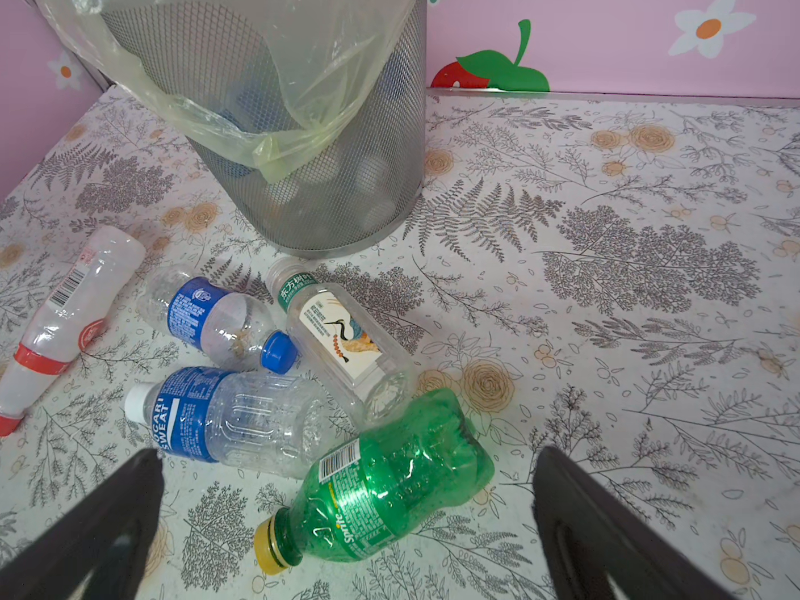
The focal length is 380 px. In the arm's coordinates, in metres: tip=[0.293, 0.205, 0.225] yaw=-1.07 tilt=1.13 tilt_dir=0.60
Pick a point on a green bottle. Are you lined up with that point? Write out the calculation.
Green bottle: pixel (417, 465)
Spot straight below the gripper: (403, 526)
Error right in the image ≈ 0.011 m
Error up in the image ≈ 0.027 m
Image right, in the arm's axes = (cos(yaw), sin(yaw)) = (cos(-1.07), sin(-1.07)) = (0.480, -0.877)
Image up, in the arm's axes = (-sin(yaw), cos(yaw)) = (0.877, 0.480)
Move = error right * image right + error up * image up = 0.011 * (0.480, -0.877) + 0.027 * (0.877, 0.480) = (0.029, 0.003) m
Goal = tip + move = (0.293, 0.205) + (0.029, 0.003) = (0.322, 0.208) m
Length of the move = sqrt(0.029^2 + 0.003^2) = 0.029 m
Lined up (within 0.02 m)? 0.029 >= 0.02, so no
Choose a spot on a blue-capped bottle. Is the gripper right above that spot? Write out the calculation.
Blue-capped bottle: pixel (212, 315)
Spot straight below the gripper: (403, 526)
Error right in the image ≈ -0.146 m
Error up in the image ≈ 0.141 m
Image right, in the arm's axes = (cos(yaw), sin(yaw)) = (cos(-1.07), sin(-1.07)) = (0.480, -0.877)
Image up, in the arm's axes = (-sin(yaw), cos(yaw)) = (0.877, 0.480)
Move = error right * image right + error up * image up = -0.146 * (0.480, -0.877) + 0.141 * (0.877, 0.480) = (0.054, 0.196) m
Goal = tip + move = (0.293, 0.205) + (0.054, 0.196) = (0.347, 0.401) m
Length of the move = sqrt(0.054^2 + 0.196^2) = 0.203 m
Lined up (within 0.02 m)? 0.203 >= 0.02, so no
